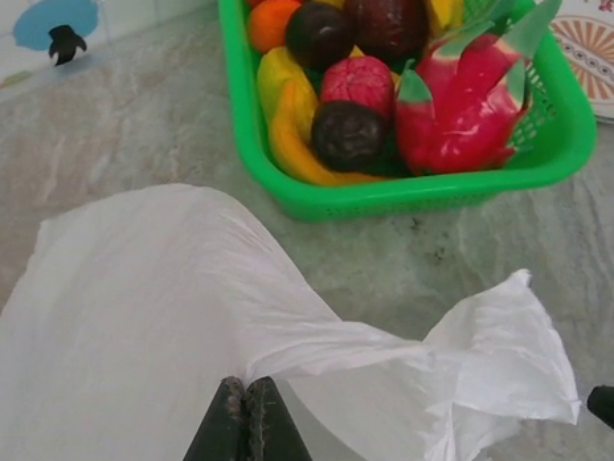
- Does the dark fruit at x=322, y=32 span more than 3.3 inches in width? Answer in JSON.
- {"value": false}
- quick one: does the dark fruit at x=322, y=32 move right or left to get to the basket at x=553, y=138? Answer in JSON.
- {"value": "right"}
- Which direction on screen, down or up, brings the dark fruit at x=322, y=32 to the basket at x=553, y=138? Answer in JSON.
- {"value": "down"}
